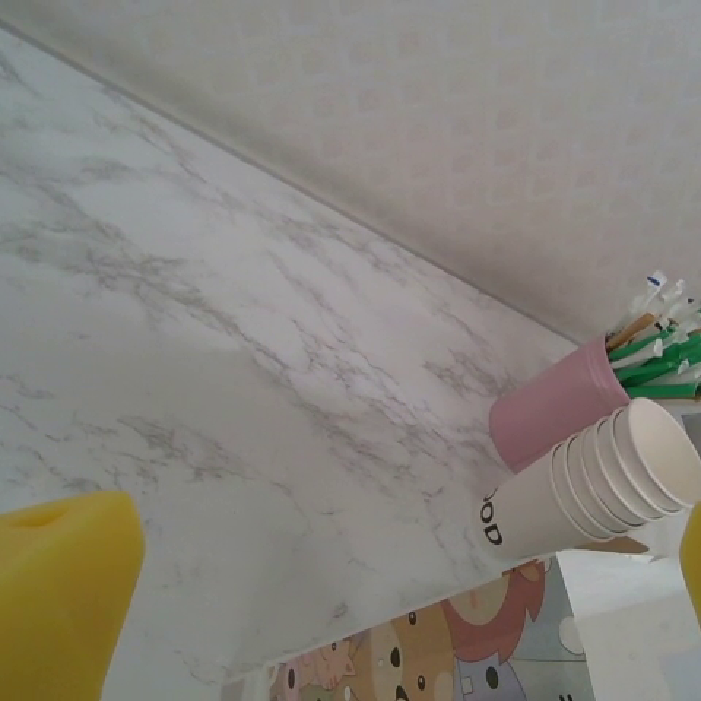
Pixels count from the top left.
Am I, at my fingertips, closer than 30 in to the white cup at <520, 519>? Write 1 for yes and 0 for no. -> 1
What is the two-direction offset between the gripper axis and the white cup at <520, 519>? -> right by 3.6 in; down by 11.3 in
